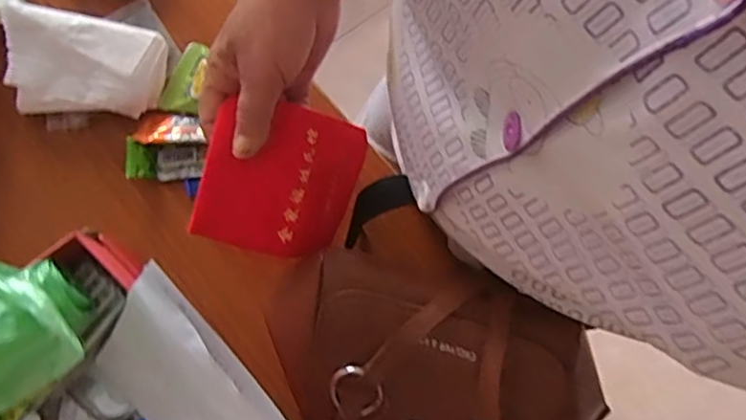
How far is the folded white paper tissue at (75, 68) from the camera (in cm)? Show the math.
Edge pixels: (6, 59), (169, 59)
Physical size ≈ 13.2 cm
Apparent size = 169 - 6 = 163 px
Focal length ≈ 640 px
Depth = focal length · physical size / apparent size = 640 · 13.2 / 163 = 51.8 cm
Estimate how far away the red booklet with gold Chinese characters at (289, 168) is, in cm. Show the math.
Edge pixels: (204, 159), (353, 198)
Physical size ≈ 10.3 cm
Apparent size = √((353 - 204)² + (198 - 159)²) = 154 px
Depth = focal length · physical size / apparent size = 640 · 10.3 / 154 = 42.8 cm
